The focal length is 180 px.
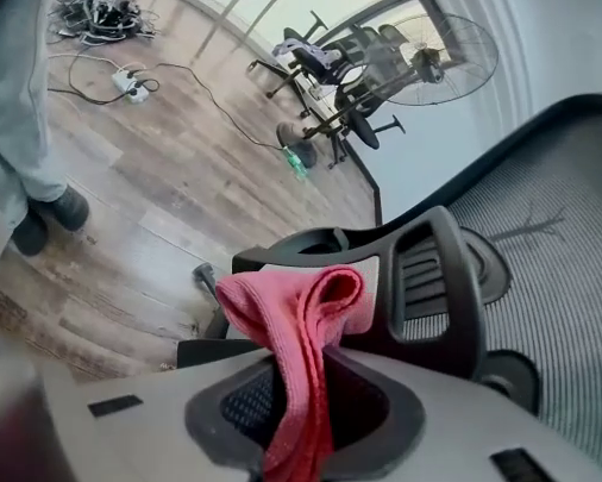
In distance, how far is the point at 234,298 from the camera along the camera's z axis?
0.093 m

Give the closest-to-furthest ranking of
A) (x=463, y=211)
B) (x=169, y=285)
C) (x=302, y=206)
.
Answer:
(x=463, y=211) → (x=169, y=285) → (x=302, y=206)

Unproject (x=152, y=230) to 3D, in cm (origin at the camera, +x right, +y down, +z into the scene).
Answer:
(-52.8, -5.0, 54.3)

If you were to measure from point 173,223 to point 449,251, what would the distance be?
77.1cm

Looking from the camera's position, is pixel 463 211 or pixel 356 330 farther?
pixel 463 211

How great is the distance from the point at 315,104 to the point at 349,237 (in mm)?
2173

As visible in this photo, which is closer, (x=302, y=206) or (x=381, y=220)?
(x=302, y=206)

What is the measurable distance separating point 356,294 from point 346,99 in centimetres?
177.9

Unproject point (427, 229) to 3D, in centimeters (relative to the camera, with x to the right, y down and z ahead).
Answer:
(8.5, -1.0, 10.4)

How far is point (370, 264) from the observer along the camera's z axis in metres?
0.131

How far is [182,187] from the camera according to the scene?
66.1 centimetres

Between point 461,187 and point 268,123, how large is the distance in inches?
53.38

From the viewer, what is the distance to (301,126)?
1.521 meters

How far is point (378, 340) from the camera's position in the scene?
84 mm

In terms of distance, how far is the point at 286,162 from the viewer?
120.1cm

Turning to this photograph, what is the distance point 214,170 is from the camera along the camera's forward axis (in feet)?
2.594

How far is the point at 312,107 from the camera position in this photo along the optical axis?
1.737 meters
